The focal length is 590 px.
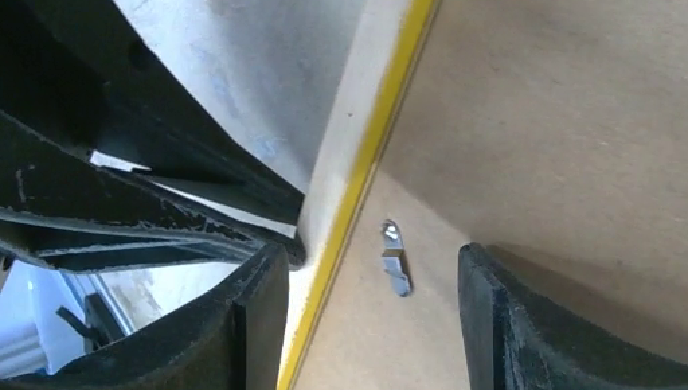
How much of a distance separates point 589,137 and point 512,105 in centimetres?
2.0

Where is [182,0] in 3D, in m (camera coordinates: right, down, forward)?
(-0.070, -0.085, 0.258)

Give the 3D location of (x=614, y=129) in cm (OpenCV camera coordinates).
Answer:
(5.5, -1.3, 11.5)

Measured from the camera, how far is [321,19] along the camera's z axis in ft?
0.62

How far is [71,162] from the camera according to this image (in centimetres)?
13.8

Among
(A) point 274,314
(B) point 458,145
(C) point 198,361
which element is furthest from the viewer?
(B) point 458,145

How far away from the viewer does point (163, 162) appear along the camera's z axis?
178 millimetres

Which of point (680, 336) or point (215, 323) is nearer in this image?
point (215, 323)

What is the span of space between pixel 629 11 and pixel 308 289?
0.449 ft

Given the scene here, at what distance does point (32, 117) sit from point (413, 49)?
0.10 metres

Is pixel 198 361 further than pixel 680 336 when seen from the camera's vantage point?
No

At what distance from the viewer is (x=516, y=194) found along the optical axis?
0.451 feet

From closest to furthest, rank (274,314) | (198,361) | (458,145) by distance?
1. (198,361)
2. (274,314)
3. (458,145)

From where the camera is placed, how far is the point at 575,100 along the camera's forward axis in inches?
4.74

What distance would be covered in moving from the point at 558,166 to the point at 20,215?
11.7cm

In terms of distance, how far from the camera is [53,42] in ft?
0.43

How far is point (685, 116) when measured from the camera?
0.344 ft

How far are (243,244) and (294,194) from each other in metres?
0.03

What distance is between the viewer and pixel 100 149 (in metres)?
0.18

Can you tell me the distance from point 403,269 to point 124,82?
93 mm

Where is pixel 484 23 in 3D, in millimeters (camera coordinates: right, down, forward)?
(32, -39, 133)

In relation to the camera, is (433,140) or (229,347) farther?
(433,140)

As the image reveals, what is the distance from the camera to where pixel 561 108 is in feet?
0.40
